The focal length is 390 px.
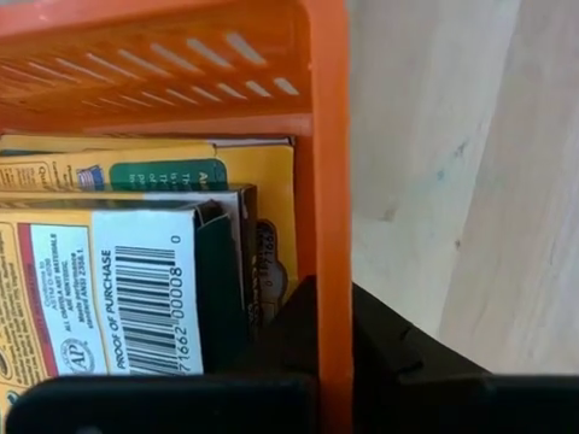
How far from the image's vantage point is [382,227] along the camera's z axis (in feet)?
0.927

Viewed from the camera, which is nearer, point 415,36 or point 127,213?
point 127,213

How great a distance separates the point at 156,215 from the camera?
95 mm

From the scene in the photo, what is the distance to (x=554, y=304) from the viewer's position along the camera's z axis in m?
0.269

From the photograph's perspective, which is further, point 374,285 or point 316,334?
point 374,285

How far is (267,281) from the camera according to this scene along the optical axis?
136 millimetres

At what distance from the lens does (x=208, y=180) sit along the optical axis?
127 mm

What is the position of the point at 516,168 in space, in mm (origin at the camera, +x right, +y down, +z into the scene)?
(152, -33, 261)

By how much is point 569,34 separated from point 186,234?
0.277m

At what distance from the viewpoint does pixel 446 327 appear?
0.934ft

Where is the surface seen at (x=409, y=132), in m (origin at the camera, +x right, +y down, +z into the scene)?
(0.083, -0.058, 0.270)

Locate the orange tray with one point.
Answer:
(141, 72)

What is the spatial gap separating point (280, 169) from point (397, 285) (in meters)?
0.190

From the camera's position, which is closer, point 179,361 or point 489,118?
point 179,361

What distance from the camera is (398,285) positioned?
0.286 meters

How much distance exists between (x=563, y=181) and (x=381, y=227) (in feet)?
0.399

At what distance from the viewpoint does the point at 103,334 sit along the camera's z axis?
0.103 metres
